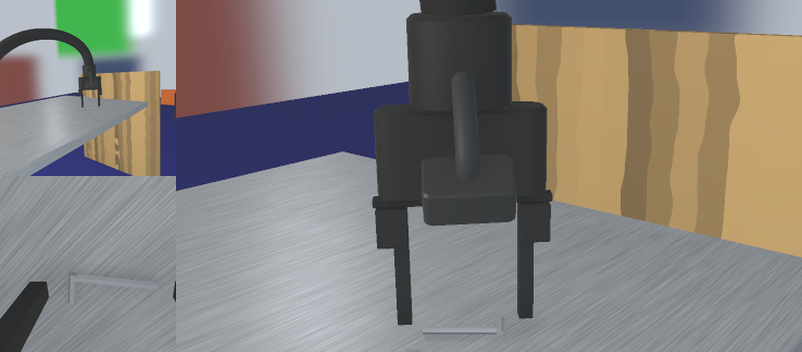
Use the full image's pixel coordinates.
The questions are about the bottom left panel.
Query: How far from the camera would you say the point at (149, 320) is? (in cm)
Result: 14.0 cm.
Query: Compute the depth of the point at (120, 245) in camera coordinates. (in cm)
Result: 12.0 cm.
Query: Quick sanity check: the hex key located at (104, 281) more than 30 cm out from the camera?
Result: No.
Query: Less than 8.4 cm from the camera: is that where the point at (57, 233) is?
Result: No.
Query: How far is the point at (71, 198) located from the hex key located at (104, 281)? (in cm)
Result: 5.3 cm.
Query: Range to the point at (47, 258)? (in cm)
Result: 12.8 cm.
